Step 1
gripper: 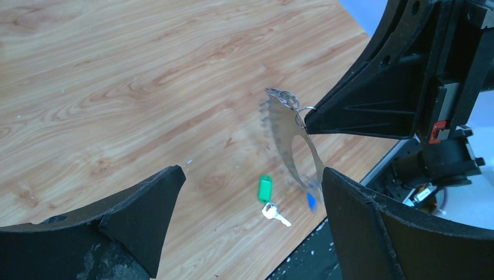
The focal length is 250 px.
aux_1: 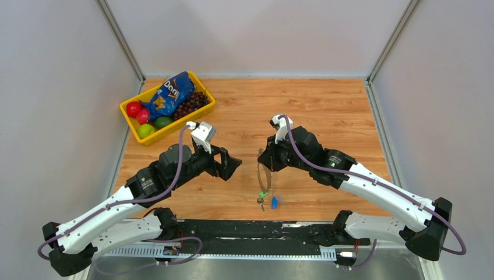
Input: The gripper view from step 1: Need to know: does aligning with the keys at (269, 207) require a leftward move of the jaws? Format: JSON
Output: {"value": false}
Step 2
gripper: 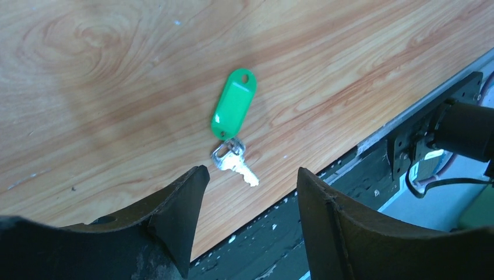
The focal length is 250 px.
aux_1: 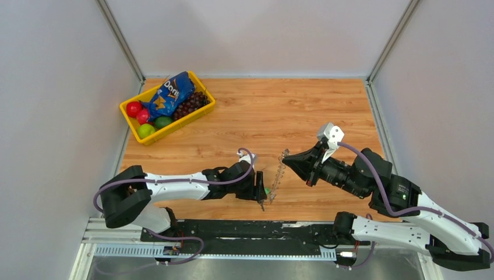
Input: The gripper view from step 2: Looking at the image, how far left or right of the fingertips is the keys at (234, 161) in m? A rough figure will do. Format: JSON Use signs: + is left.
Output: {"left_m": 0.01}
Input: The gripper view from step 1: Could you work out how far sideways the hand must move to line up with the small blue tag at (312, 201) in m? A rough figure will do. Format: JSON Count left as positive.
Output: {"left_m": -0.11}
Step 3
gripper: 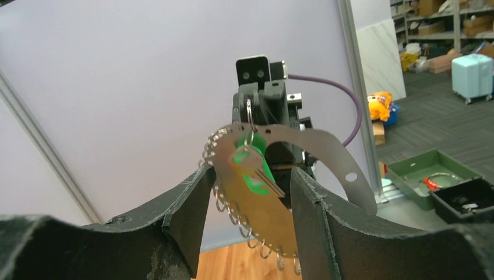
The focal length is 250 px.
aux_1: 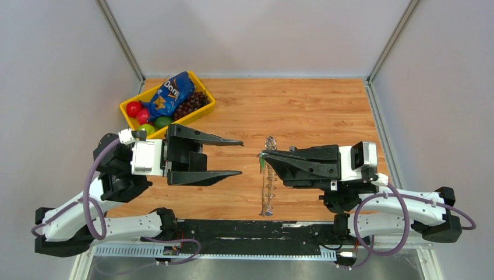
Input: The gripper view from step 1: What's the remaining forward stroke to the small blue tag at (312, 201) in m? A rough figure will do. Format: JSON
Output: {"value_m": 0.12}
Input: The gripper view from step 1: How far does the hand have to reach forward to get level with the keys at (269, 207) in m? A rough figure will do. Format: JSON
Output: {"value_m": 0.10}
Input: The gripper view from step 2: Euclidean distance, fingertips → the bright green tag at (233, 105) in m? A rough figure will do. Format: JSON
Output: {"value_m": 0.05}
